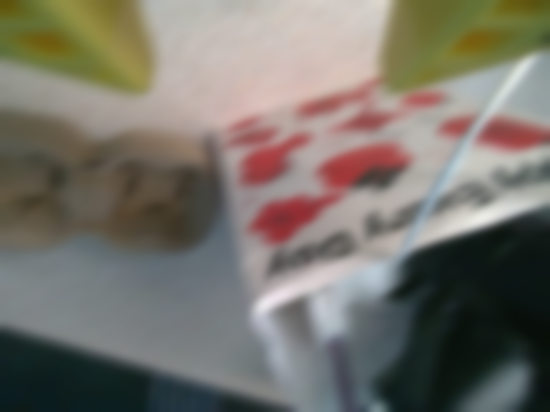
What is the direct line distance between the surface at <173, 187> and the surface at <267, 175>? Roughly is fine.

Just about 14cm.

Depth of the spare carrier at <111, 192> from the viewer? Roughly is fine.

Roughly 28cm.

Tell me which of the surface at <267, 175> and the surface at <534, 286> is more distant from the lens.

The surface at <267, 175>, it's more distant.

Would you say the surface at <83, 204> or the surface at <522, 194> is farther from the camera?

That would be the surface at <83, 204>.

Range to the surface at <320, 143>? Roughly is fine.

The depth is 26cm.

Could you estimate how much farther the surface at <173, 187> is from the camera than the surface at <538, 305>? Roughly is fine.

Looks like 18cm.

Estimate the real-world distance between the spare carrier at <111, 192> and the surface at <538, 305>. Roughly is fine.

They're about 29cm apart.

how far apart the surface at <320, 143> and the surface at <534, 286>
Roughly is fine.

Estimated: 16cm.

